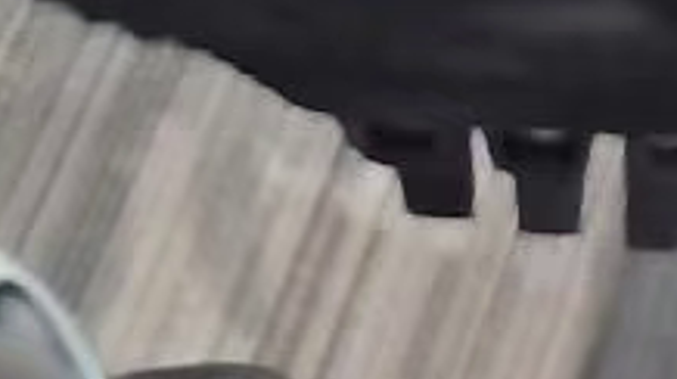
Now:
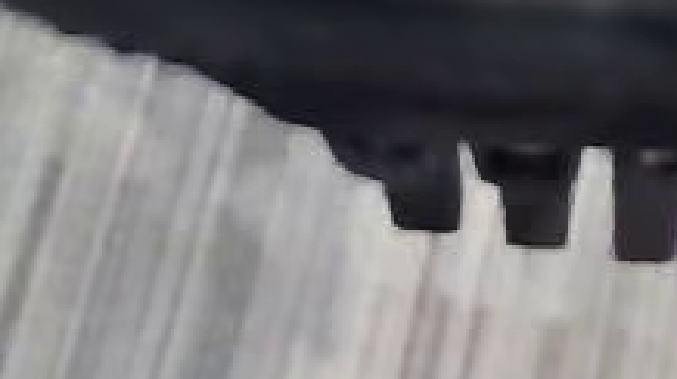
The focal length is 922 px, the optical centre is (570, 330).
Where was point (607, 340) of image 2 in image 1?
[500, 280]
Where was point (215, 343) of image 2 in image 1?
[94, 219]
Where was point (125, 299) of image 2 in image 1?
[2, 158]
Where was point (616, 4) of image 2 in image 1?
on the gripper
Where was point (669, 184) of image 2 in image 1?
on the gripper
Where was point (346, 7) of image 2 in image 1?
on the gripper
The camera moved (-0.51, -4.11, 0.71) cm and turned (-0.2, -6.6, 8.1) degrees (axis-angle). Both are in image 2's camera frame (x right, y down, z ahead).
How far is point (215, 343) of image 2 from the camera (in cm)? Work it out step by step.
Same point in image 1: (94, 219)
Lens distortion: small
Corrected for the turn = (94, 219) rotated by (0.2, 6.6, -8.1) degrees = (211, 279)
Disparity in y = 279 - 343 = -64 px
Pixels from centre = 279 - 330 = -51 px
Depth = (focal length * move down - pixels from centre * move ahead) / disparity = (922 * (-4.11) - (-51) * 0.71) / (-64) = (-3789.42 - (-36.21)) / (-64) = -3753.21 / (-64) = 58.6 cm
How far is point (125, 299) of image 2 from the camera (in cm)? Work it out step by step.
Same point in image 1: (2, 158)
Lens distortion: small
Corrected for the turn = (2, 158) rotated by (0.2, 6.6, -8.1) degrees = (122, 235)
Disparity in y = 235 - 299 = -64 px
Pixels from centre = 235 - 330 = -95 px
Depth = (focal length * move down - pixels from centre * move ahead) / disparity = (922 * (-4.11) - (-95) * 0.71) / (-64) = (-3789.42 - (-67.45)) / (-64) = -3721.97 / (-64) = 58.2 cm
